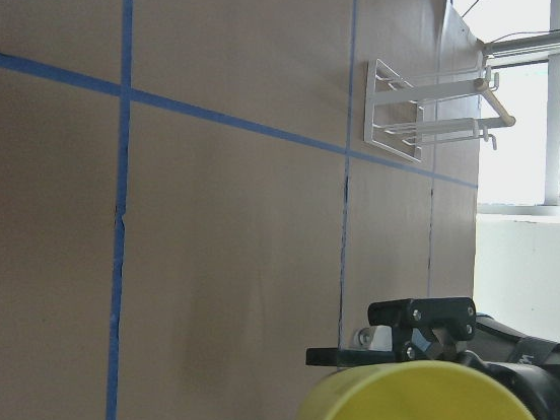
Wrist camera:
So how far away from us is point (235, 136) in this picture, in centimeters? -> ~49.9 centimeters
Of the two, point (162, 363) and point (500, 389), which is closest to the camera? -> Point (500, 389)
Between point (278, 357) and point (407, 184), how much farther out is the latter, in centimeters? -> ~33.0 centimeters
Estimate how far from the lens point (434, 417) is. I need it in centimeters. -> ~24.8 centimeters
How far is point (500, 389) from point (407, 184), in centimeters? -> ~71.1 centimeters
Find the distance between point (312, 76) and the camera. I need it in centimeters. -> ~61.9 centimeters
